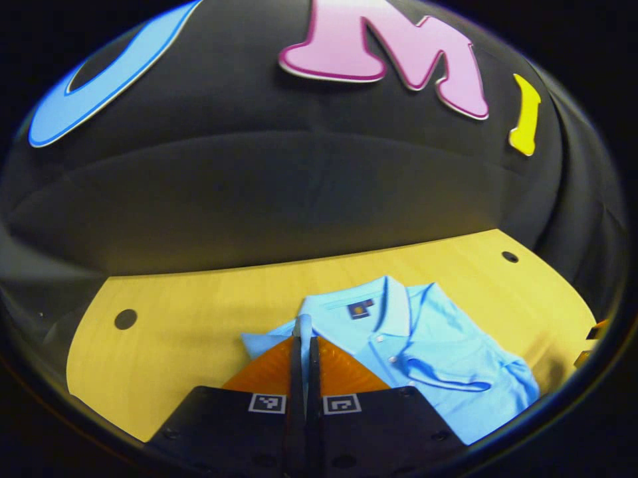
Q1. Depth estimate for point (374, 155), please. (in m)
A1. around 0.235 m

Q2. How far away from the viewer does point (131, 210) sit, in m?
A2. around 0.192 m

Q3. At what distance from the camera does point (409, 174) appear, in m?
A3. around 0.270 m

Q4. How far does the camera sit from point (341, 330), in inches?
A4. around 9.6 in

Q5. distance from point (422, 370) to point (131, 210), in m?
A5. around 0.419 m

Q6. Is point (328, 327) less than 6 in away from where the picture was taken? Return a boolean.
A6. false

